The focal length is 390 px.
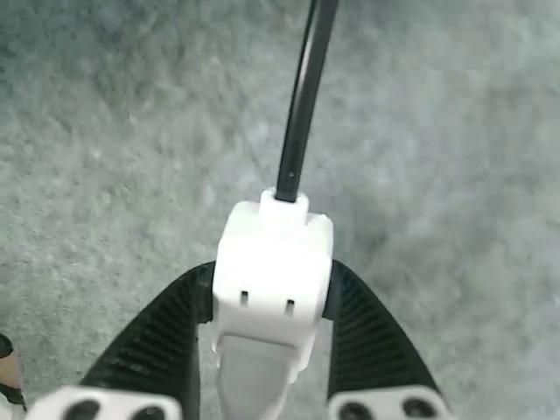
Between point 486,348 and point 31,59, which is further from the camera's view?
point 486,348

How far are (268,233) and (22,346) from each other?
0.18m

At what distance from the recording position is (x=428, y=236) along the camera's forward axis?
0.551 ft

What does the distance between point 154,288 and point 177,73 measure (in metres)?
0.10

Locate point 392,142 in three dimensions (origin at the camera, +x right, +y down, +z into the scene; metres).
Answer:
(0.039, -0.026, 0.149)

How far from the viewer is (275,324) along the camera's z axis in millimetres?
115

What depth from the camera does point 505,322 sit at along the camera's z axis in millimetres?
190

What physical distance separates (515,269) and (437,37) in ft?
0.35

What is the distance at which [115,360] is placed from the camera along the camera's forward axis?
0.08 metres

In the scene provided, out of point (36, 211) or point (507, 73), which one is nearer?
point (507, 73)

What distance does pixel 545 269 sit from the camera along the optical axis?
174mm

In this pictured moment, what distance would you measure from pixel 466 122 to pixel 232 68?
8.7 cm

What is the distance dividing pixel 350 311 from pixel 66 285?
0.15m

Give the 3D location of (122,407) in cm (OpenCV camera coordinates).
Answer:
(-3.0, 3.6, 7.2)

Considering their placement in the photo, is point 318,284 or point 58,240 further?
point 58,240

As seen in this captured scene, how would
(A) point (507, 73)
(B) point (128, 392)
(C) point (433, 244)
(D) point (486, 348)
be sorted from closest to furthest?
(B) point (128, 392) < (A) point (507, 73) < (C) point (433, 244) < (D) point (486, 348)

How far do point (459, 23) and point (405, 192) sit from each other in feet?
0.20

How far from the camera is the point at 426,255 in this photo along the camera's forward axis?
17.3 cm

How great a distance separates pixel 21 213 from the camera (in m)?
0.17

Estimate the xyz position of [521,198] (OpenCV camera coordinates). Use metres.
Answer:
(0.093, -0.005, 0.158)

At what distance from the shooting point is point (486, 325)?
0.19 metres

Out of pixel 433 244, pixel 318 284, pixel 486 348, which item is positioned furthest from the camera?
pixel 486 348

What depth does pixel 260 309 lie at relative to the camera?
114 mm
